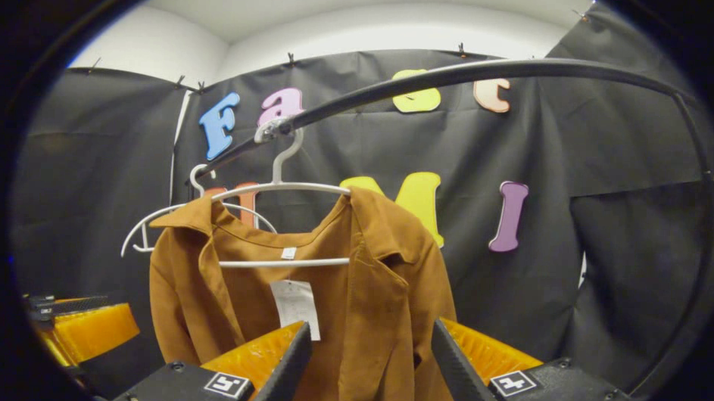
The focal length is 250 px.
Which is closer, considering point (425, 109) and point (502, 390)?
point (502, 390)

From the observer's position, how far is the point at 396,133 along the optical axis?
34.51 inches

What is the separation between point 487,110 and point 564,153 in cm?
37.0

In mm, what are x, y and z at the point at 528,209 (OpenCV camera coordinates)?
(648, 20, 755)

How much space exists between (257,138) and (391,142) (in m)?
0.673

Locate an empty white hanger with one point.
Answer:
(145, 235)

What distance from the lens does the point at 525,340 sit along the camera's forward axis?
69.4cm

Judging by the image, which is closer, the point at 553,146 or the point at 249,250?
the point at 249,250

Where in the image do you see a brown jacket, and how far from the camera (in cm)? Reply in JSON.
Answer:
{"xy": [368, 315], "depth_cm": 23.7}

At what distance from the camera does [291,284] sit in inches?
10.54

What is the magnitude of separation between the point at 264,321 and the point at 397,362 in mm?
184

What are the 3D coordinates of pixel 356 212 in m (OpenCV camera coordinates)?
(-0.001, 0.014, 0.262)

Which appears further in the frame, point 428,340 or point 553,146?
point 553,146

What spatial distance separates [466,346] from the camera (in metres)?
0.092

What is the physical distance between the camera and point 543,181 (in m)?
0.738

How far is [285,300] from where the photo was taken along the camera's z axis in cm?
26.5

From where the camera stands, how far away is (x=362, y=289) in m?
0.240

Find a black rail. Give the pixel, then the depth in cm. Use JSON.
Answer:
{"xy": [490, 72], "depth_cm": 12.6}

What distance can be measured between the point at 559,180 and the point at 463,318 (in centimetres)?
73.8

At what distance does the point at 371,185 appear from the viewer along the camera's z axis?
86.3 cm
